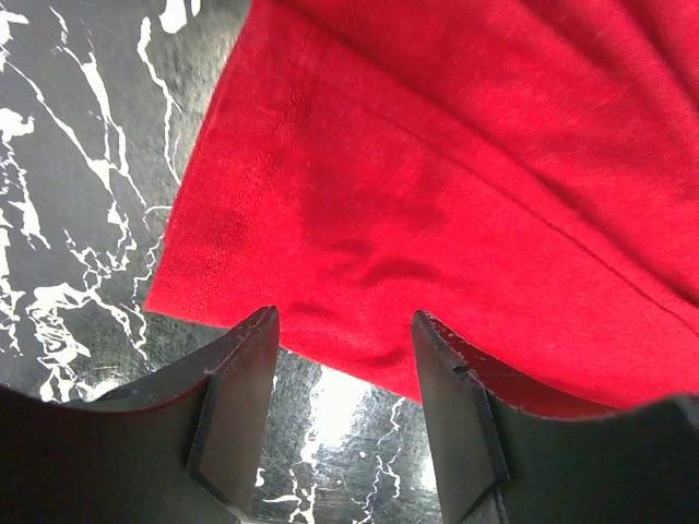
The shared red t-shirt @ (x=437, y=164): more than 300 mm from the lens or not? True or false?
false
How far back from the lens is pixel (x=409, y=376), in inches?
8.2
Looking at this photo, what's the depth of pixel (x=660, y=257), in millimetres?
170
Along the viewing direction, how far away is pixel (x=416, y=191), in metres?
0.162
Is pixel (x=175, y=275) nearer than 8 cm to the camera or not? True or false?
false
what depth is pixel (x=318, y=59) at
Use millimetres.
143
